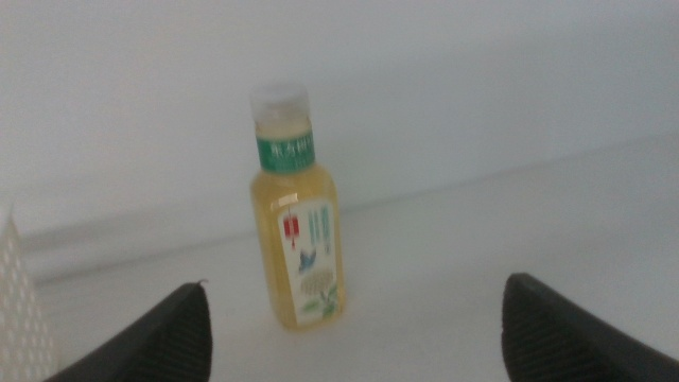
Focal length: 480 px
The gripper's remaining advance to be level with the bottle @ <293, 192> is 229 millimetres.
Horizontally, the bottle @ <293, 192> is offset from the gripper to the left.
